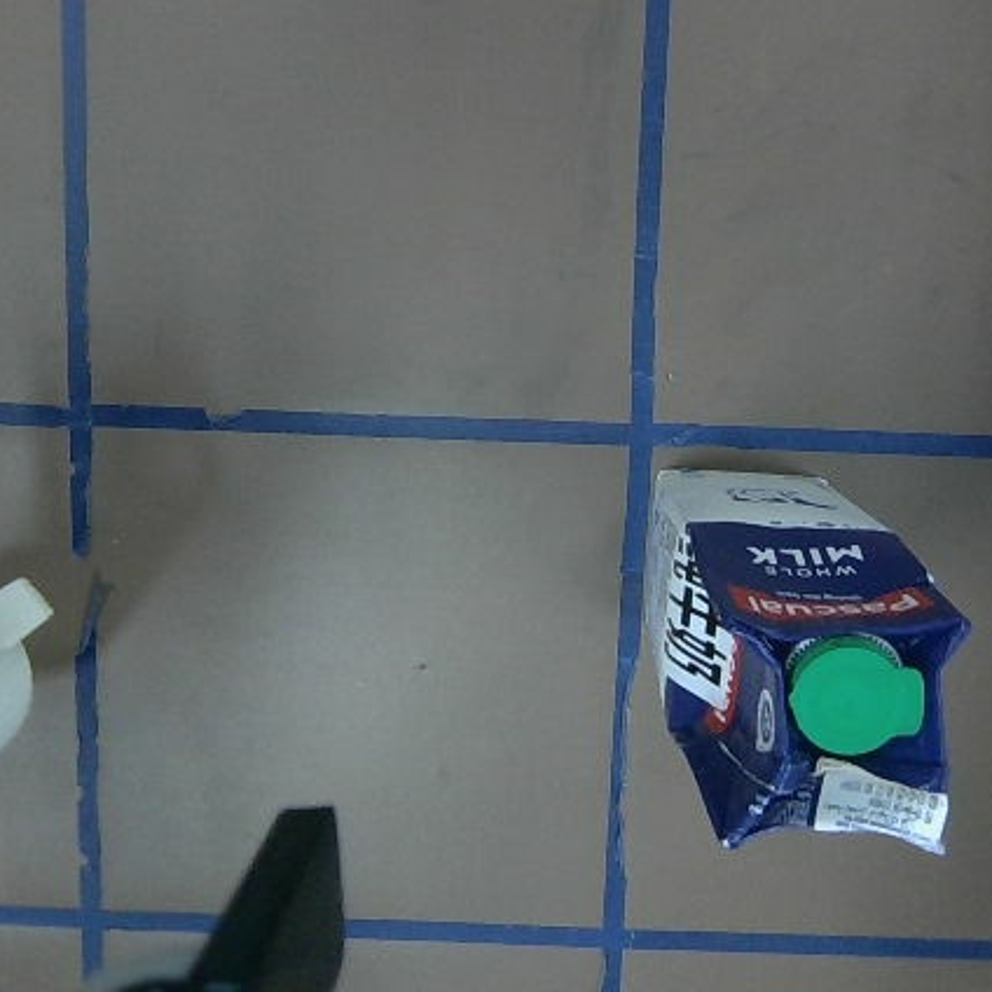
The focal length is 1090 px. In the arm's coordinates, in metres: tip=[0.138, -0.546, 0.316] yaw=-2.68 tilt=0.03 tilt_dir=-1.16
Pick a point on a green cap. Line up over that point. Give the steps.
Green cap: at (855, 700)
Where the gripper would land: (611, 502)
Gap right in the image: about 0.060 m
Gap up in the image: about -0.026 m
Image right, in the arm's axes = (cos(yaw), sin(yaw)) = (cos(-2.68), sin(-2.68)) = (-0.895, -0.445)
Image up, in the arm's axes = (-sin(yaw), cos(yaw)) = (0.445, -0.895)
Move = gap right * image right + gap up * image up = 0.060 * (-0.895, -0.445) + (-0.026) * (0.445, -0.895) = (-0.065, -0.003) m
Target = tip + move = (0.138, -0.546) + (-0.065, -0.003) = (0.073, -0.549) m
Length of the move = sqrt((-0.065)^2 + (-0.003)^2) = 0.065 m
Lined up to begin with (within 0.02 m)? 0.065 >= 0.02, so no
